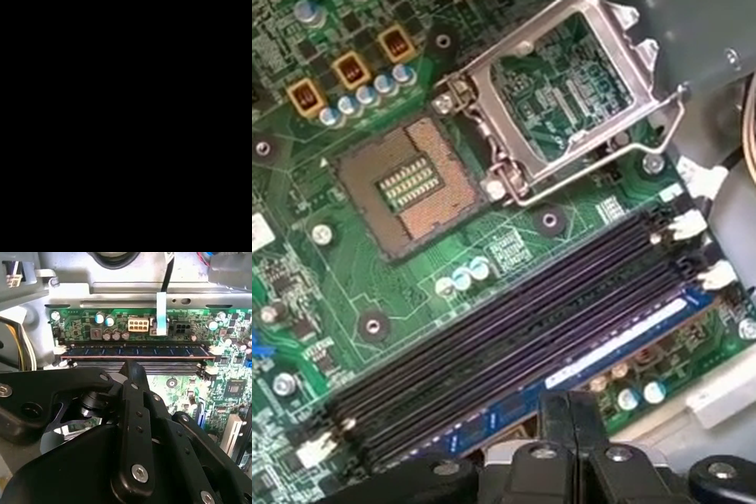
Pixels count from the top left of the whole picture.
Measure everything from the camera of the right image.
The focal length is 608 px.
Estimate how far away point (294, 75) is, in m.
0.213
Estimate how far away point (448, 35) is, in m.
0.214
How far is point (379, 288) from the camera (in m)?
0.218
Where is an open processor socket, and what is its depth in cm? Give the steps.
Position in the image: (410, 176)
Edges: (379, 136), (438, 233)
Size in the image = √((438 - 379)² + (233 - 136)²) = 114 px
Real size ≈ 4.0 cm
Depth = focal length × real size / size in the image = 608 × 4.0 / 114 = 21.3 cm
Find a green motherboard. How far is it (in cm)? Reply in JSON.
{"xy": [266, 356], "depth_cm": 21.7}
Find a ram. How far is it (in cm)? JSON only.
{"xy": [625, 342], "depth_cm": 19.5}
